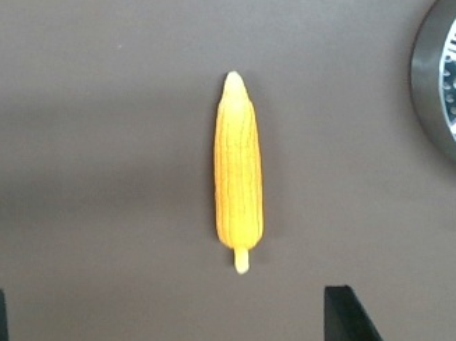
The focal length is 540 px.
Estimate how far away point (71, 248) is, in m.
0.605
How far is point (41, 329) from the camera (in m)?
0.619
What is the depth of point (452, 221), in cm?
58.5
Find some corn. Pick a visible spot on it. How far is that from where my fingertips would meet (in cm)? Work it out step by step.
Where the fingertips would meet: at (167, 295), depth ≈ 16.4 cm
Corn: at (237, 156), depth ≈ 55.1 cm
Ahead = object depth - fingertip depth = 55.1 - 16.4 = 38.7 cm
Right of the fingertips ≈ 4.6 cm
Down from the fingertips ≈ -0.2 cm
Straight-line distance = √(ahead² + right² + down²) = √(38.7² + 4.6² + (-0.2)²) = 39.0 cm
